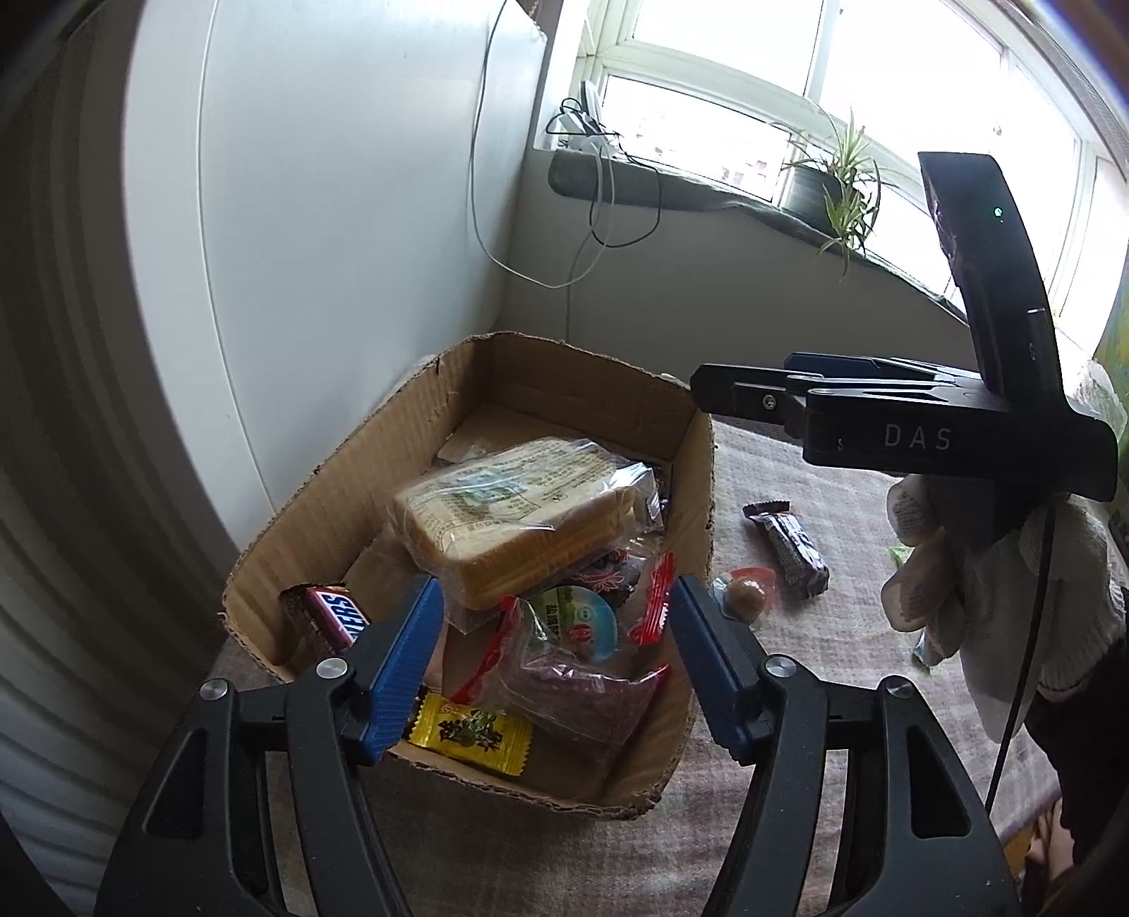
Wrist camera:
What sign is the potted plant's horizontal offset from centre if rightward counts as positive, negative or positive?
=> positive
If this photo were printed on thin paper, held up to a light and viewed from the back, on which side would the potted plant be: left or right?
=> left
